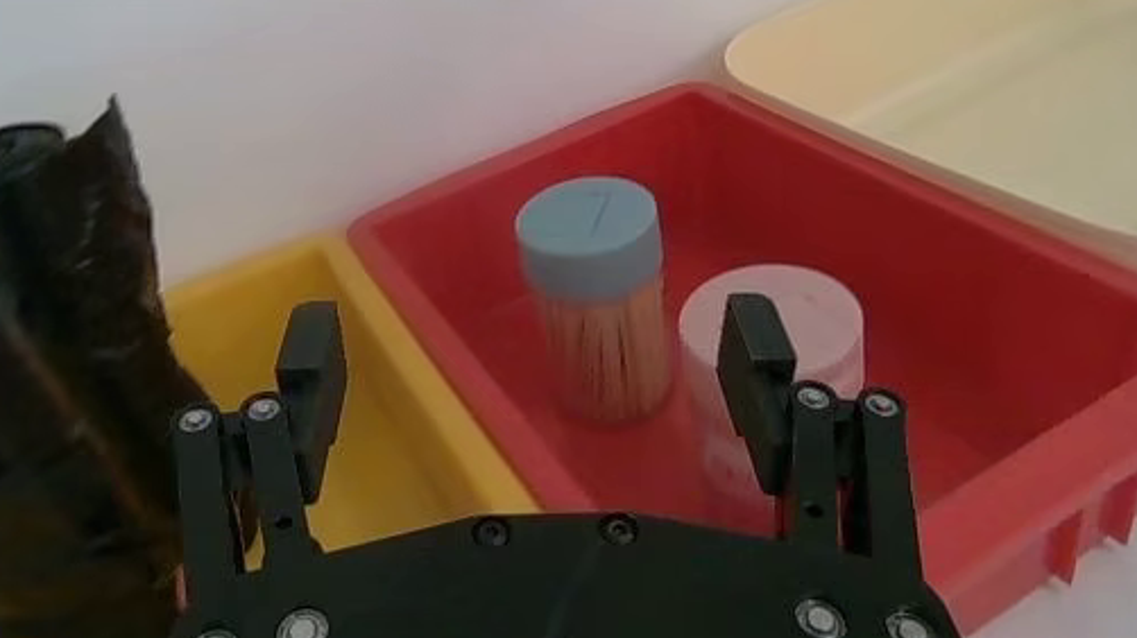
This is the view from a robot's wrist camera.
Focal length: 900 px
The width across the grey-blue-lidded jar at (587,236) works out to 4 centimetres.
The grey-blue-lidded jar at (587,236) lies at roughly 30 centimetres from the camera.
